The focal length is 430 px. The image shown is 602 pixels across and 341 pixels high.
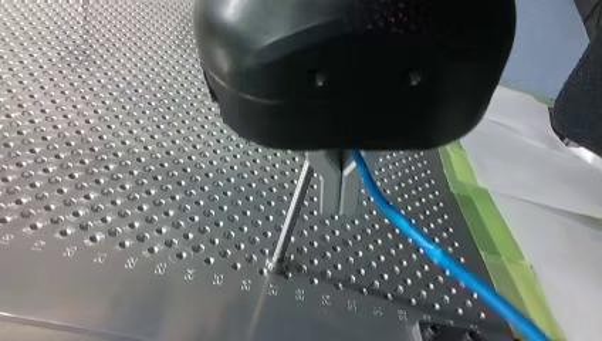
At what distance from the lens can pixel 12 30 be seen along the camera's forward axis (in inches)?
19.91

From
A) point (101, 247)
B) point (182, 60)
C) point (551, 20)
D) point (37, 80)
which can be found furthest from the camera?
point (551, 20)

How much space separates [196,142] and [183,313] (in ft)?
0.65

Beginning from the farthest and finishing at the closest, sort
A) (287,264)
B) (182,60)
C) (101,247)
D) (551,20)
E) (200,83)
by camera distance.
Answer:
(551,20) > (182,60) > (200,83) > (287,264) > (101,247)

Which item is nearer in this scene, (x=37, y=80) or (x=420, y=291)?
(x=420, y=291)

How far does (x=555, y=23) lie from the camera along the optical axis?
1112 mm

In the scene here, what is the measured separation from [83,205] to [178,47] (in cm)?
33.7

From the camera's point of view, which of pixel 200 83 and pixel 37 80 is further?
pixel 200 83

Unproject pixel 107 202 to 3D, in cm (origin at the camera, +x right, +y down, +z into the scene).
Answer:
(-15.3, 1.4, 33.4)

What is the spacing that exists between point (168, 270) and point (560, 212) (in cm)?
46.4

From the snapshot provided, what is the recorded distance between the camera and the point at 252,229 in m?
0.35

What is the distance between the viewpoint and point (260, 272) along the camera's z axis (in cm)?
32.5

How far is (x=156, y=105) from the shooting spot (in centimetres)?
46.3

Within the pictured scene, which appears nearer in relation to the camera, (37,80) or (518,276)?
(518,276)

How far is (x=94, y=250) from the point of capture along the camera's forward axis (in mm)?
296

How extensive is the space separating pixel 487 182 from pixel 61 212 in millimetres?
458

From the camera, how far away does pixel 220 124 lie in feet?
1.53

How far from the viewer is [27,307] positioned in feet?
0.83

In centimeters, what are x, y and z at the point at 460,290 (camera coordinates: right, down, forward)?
(13.0, 9.0, 36.5)

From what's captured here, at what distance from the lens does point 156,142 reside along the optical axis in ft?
1.35

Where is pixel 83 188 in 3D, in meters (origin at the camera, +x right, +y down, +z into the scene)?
(-0.176, 0.003, 0.342)

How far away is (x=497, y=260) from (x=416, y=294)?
114mm

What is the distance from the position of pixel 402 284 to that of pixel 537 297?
133 millimetres
